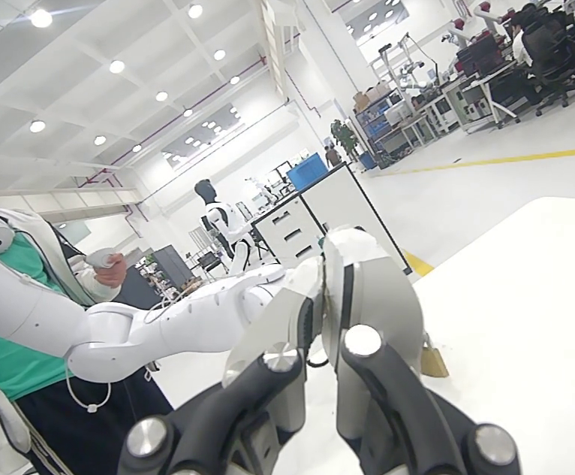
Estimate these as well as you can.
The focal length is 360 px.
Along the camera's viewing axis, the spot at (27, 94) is 4.4 meters out.
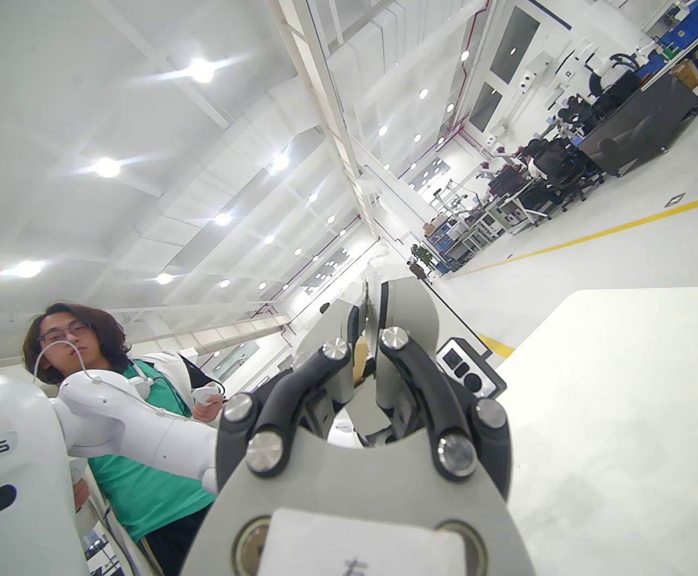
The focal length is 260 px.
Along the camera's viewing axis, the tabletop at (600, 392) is 0.3 meters out.
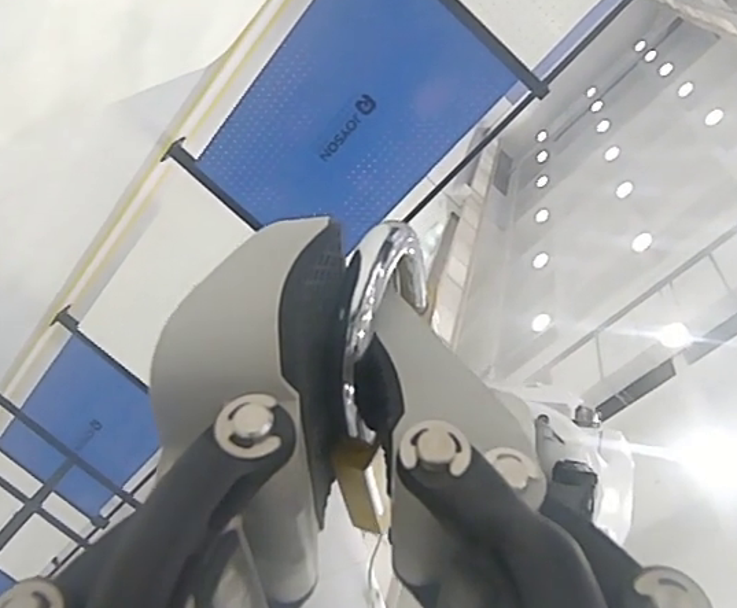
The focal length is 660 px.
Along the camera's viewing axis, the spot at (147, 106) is 2.8 meters out.
